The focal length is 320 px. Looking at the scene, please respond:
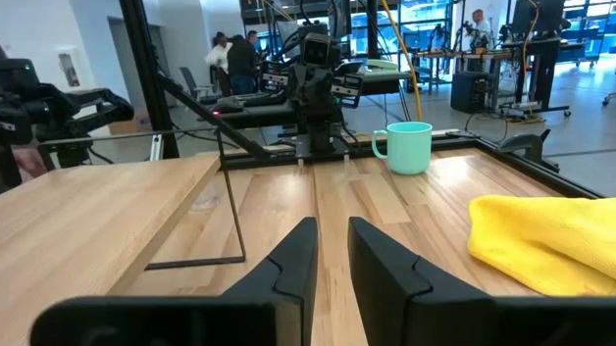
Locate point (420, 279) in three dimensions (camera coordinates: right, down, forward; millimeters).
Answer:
(23, 22, 65)

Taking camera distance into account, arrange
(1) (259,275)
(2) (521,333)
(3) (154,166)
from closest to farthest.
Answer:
(2) (521,333)
(1) (259,275)
(3) (154,166)

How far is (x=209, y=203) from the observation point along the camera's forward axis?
0.594 metres

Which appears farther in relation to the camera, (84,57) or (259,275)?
(84,57)

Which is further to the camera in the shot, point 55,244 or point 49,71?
point 49,71

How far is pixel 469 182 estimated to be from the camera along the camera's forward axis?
58.2cm

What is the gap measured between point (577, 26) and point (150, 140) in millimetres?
6165

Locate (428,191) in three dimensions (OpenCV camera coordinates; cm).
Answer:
(21.2, 3.3, 56.2)

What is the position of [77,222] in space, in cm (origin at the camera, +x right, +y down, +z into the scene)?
(-16.5, 3.5, 22.6)

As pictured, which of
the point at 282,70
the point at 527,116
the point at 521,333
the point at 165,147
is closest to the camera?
the point at 521,333

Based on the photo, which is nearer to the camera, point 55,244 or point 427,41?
point 55,244

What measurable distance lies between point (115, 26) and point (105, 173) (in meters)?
6.055

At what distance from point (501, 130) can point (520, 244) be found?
13.949 ft

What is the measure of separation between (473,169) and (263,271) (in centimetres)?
66.9

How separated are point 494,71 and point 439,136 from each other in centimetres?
458.1

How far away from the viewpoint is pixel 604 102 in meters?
4.539

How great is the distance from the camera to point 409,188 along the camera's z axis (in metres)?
0.581

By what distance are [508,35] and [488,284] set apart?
193.71 inches

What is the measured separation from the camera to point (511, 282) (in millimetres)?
336

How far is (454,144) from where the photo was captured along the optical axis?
77.1 centimetres

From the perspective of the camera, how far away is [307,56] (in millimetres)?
579

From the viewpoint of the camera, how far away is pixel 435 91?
573.9 centimetres

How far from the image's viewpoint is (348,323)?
0.304 meters
